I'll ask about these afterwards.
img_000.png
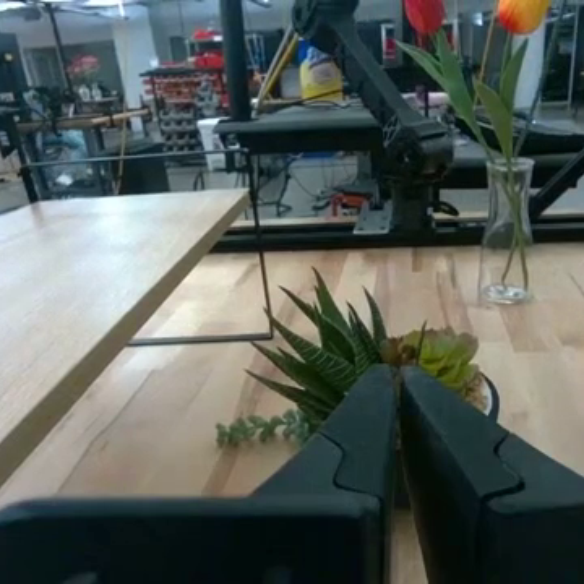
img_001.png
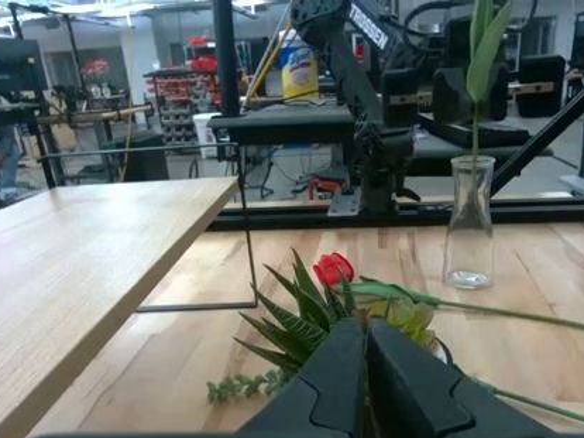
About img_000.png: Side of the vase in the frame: right.
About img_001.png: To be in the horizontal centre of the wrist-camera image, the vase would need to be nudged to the left.
